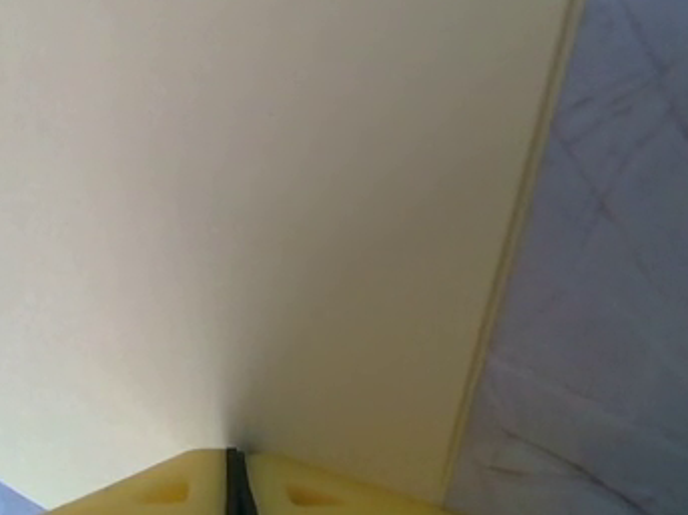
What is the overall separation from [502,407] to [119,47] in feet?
0.145

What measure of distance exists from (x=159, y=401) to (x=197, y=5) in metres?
0.055

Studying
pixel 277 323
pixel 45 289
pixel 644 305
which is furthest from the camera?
pixel 45 289

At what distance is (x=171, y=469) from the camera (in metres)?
0.083

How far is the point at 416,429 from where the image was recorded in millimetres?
73

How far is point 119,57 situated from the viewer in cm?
6.7

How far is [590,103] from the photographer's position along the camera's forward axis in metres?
0.048

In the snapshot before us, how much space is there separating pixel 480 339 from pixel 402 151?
1.6 cm

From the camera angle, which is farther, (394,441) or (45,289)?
(45,289)

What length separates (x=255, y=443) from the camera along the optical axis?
9.1 cm

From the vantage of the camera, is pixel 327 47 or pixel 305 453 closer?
pixel 327 47

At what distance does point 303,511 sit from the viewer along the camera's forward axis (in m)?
0.075

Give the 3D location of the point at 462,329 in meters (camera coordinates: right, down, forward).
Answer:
(0.009, 0.005, 0.064)

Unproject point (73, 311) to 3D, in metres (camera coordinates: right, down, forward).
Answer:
(-0.034, 0.007, 0.097)

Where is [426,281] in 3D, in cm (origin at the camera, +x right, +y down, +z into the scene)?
(0.6, 0.2, 6.3)

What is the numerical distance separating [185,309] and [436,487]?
0.099 ft

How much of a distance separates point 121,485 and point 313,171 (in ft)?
0.130

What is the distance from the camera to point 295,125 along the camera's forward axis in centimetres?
6.1

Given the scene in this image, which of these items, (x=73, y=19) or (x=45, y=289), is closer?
(x=73, y=19)

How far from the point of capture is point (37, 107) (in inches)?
3.06

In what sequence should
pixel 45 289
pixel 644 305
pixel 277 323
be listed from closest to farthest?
pixel 644 305
pixel 277 323
pixel 45 289

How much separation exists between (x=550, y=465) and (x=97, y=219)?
5.0 cm

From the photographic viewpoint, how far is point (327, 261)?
2.65 inches
